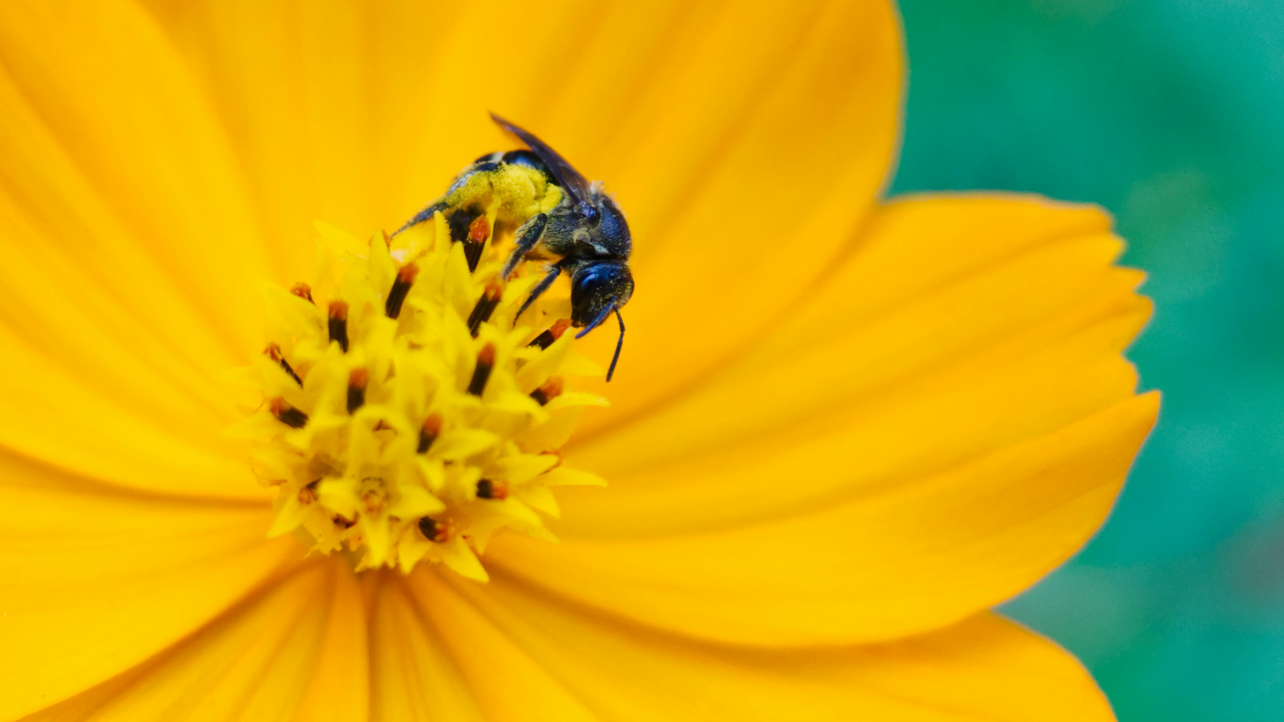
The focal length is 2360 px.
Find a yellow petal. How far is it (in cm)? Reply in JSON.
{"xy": [864, 549], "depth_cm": 8.0}
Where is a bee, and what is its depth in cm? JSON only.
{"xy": [545, 227], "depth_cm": 8.0}
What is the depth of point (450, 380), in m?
0.08
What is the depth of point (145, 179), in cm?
7.9
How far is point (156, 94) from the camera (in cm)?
7.9
